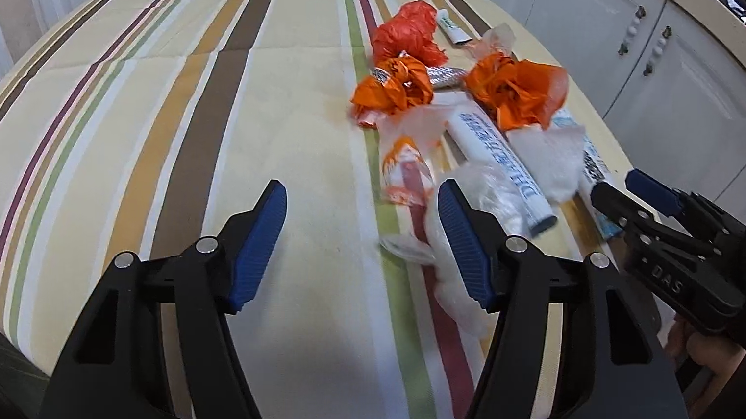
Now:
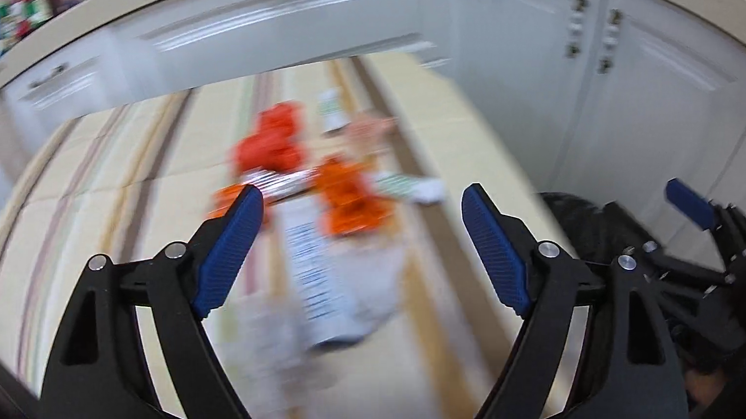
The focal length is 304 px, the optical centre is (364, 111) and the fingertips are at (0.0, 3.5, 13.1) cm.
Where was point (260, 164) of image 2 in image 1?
[405, 49]
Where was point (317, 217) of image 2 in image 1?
[479, 110]
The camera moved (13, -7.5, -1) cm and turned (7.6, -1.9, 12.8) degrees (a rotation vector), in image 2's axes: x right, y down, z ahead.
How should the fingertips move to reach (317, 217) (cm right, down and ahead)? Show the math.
Same point in image 1: (479, 110)
Lens distortion: small
Corrected for the turn = (479, 110) rotated by (-7.6, 1.9, -12.8) degrees = (492, 123)
Disparity in x = 492 - 317 = 175 px
Pixels from centre = 492 - 364 = 128 px
Depth = (focal length * move right - pixels from centre * move ahead) / disparity = (304 * 13 - 128 * (-1)) / 175 = (3952 - (-128)) / 175 = 4080 / 175 = 23.3 cm
Right of the camera ~ -3.8 cm
Down from the camera ~ 8.6 cm
From the fingertips = (right, down, depth) - fingertips = (-3.8, 8.6, 23.3) - (0.0, 3.5, 13.1) = (-3.8, 5.1, 10.2) cm
Between the fingers? no
